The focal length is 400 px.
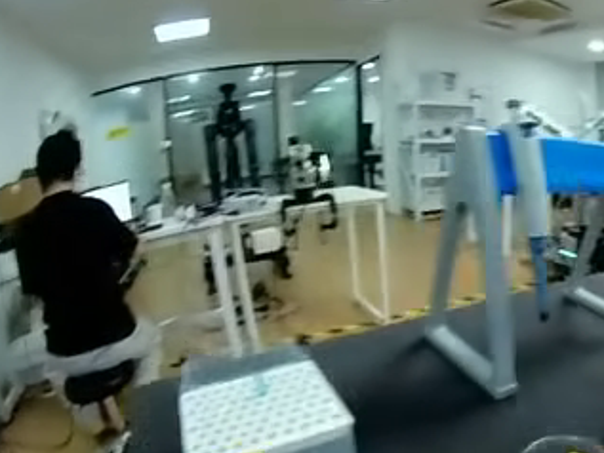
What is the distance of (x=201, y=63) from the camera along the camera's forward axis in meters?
5.36

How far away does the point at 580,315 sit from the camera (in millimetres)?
497

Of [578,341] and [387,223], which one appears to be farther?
[387,223]

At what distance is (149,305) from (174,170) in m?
3.03

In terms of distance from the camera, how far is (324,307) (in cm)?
253.8

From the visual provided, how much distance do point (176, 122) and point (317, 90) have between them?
2.09m

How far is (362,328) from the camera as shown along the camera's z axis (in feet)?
7.16

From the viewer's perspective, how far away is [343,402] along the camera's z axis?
391 millimetres

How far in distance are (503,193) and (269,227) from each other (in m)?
3.04

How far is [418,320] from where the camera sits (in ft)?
1.80

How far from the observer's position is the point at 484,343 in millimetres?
464

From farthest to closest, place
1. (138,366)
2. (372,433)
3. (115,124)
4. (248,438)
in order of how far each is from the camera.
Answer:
(115,124) → (138,366) → (372,433) → (248,438)

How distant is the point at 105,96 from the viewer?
521.3 centimetres

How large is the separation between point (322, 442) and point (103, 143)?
19.660ft

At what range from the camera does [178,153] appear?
560.2 centimetres

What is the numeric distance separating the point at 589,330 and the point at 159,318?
273.8 cm

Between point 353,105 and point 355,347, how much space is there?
5.94 meters

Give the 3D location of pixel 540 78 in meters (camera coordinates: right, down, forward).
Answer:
(3.246, -2.371, 4.948)

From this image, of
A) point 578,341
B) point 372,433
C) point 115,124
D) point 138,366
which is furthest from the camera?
point 115,124

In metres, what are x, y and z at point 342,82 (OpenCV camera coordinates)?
(0.493, -2.217, 5.943)

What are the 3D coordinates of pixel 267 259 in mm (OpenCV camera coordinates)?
(-302, 283, 3552)

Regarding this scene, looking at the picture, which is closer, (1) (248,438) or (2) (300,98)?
(1) (248,438)

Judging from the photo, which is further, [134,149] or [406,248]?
[134,149]
